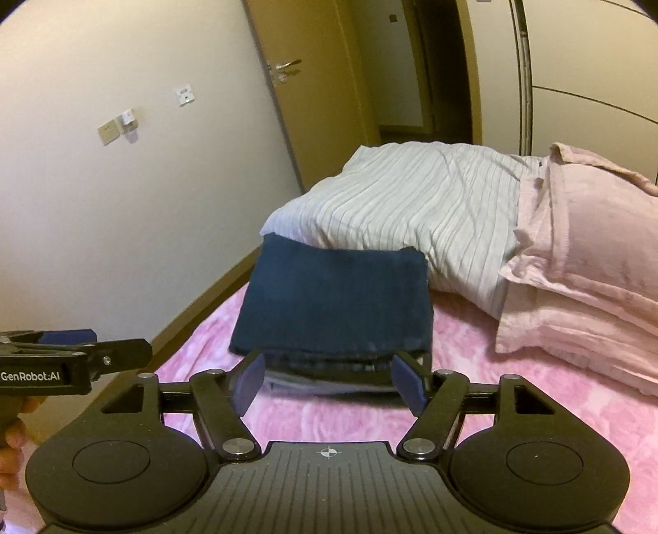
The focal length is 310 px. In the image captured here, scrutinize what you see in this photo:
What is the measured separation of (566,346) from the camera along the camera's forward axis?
39.8 cm

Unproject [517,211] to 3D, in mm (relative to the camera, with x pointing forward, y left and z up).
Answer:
(490, -355, 138)

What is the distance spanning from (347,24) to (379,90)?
4.031ft

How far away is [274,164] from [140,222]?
29.92 inches

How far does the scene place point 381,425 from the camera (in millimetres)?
401

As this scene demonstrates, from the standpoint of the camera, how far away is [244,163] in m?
1.414

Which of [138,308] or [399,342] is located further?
[138,308]

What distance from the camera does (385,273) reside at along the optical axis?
0.453m

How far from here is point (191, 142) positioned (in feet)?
3.822

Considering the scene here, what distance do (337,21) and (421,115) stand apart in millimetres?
1418

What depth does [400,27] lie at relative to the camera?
2.007 meters

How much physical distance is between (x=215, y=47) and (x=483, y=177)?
1.269 meters

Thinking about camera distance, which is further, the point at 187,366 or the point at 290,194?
the point at 290,194

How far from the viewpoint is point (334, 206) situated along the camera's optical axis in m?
0.627

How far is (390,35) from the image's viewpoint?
2106mm

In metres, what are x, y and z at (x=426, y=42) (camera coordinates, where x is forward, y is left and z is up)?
(2.083, -0.899, 2.239)

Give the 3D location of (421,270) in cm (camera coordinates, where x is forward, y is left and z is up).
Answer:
(43.8, -13.5, 2.0)

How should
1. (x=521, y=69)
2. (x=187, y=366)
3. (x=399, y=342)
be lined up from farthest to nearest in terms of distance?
1. (x=521, y=69)
2. (x=187, y=366)
3. (x=399, y=342)

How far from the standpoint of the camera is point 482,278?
470 millimetres

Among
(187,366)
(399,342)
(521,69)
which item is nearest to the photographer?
(399,342)

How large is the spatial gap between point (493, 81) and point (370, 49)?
1.634 metres

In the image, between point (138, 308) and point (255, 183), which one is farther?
point (255, 183)

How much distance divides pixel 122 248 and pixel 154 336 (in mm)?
478
